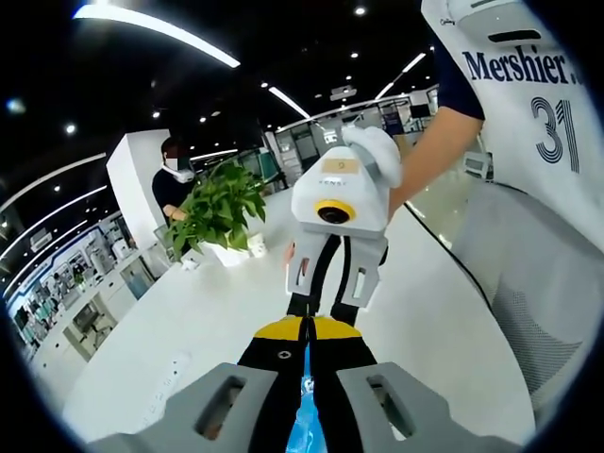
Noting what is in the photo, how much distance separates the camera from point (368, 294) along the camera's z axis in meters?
0.158

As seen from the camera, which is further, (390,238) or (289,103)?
(289,103)

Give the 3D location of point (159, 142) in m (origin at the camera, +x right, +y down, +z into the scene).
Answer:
(-2.501, -1.466, 2.486)

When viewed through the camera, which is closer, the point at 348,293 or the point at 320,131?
the point at 348,293

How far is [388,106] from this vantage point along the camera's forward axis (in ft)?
14.561

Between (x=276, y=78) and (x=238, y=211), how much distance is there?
3.765m

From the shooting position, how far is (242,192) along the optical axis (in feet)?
1.959

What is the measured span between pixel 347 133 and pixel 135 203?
11.015ft

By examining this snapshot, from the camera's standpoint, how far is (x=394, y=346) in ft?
0.760

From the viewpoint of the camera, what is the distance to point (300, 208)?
0.154 metres

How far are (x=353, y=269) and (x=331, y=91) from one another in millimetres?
5352

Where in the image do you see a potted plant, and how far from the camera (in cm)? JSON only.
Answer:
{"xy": [223, 212], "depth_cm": 52.4}

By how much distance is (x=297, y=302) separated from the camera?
16.7 centimetres

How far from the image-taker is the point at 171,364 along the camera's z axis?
29.1cm

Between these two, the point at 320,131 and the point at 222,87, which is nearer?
the point at 222,87

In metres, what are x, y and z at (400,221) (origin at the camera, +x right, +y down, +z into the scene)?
(0.289, -0.020, 0.559)

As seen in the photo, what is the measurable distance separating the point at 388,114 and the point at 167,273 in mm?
5834

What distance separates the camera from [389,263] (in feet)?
1.343
